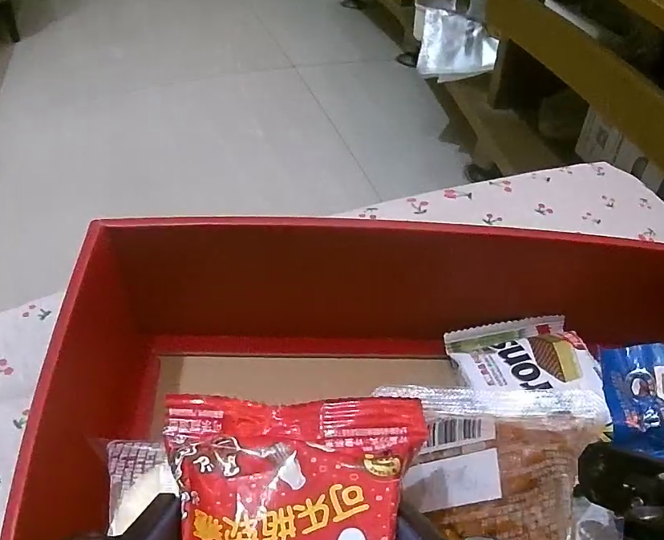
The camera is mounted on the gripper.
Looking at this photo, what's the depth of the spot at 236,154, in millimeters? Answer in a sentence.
Along the camera's viewing axis, the spot at 236,154 is 905mm out.
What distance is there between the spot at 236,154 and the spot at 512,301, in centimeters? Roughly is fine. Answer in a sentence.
The distance separating the spot at 236,154 and the spot at 512,301 is roughly 71cm.
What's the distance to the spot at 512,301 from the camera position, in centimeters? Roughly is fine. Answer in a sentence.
The camera sees the spot at 512,301 at a depth of 25cm.
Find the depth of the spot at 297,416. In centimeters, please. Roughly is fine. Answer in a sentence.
Relative to the camera, the spot at 297,416 sits at a depth of 15cm.
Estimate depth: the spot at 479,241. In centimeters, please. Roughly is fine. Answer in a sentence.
The spot at 479,241 has a depth from the camera of 23cm.
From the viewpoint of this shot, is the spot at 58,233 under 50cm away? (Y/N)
N.
